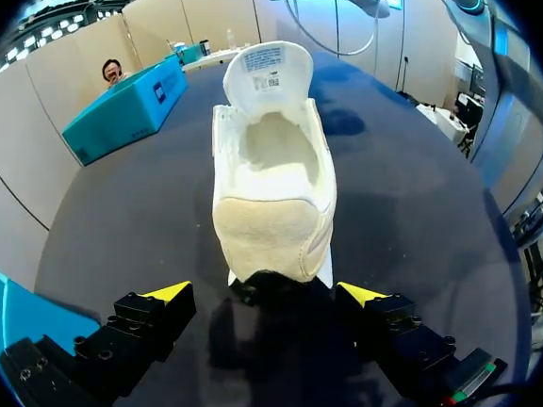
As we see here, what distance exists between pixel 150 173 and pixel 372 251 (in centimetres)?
34.9

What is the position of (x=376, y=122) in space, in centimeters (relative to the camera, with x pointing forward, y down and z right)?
(32.2, -15.8, 20.2)

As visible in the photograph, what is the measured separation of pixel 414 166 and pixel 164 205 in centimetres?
37.1

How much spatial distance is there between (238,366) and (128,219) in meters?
0.25

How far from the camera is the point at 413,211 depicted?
19.9 centimetres

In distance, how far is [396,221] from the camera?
195 millimetres

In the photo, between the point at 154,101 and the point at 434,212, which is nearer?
the point at 434,212

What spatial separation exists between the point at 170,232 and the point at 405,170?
0.33 meters

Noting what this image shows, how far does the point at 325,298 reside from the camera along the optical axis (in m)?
0.16

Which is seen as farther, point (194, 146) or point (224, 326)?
point (194, 146)

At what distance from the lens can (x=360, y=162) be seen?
257 mm

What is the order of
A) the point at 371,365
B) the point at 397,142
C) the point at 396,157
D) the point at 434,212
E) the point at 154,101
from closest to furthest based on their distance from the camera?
the point at 371,365 → the point at 434,212 → the point at 396,157 → the point at 397,142 → the point at 154,101

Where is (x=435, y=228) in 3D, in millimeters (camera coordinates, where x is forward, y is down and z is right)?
(180, 28, 199)

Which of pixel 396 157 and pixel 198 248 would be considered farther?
pixel 396 157

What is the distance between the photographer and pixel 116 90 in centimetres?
52.0

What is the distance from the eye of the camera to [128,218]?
0.24 metres

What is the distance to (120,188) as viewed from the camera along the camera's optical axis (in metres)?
0.29

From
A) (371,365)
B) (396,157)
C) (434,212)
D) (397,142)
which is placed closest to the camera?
(371,365)

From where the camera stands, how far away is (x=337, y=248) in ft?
0.61

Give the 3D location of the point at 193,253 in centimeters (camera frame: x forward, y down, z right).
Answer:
(19.9, 5.4, -8.4)

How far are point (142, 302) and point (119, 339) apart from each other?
0.02 m

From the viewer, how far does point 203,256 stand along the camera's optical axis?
0.643ft

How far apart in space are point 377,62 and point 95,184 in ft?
8.36
